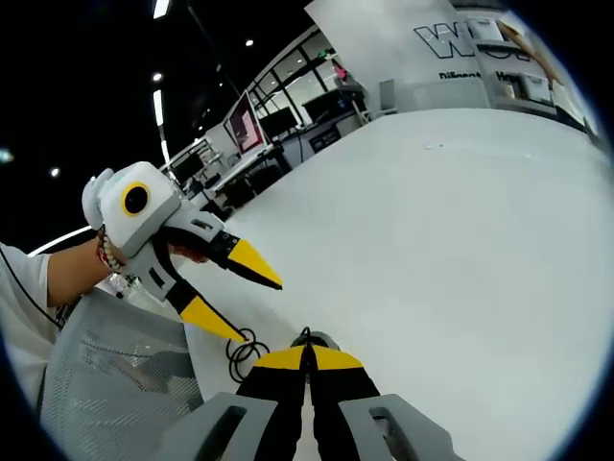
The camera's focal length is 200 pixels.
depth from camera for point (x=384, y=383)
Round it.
about 0.11 metres

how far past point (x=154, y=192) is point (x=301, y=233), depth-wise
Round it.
about 0.18 metres

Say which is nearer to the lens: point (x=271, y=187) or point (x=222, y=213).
point (x=271, y=187)

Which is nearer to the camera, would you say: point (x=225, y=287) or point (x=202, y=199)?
point (x=225, y=287)

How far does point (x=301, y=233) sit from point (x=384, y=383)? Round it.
about 0.24 metres

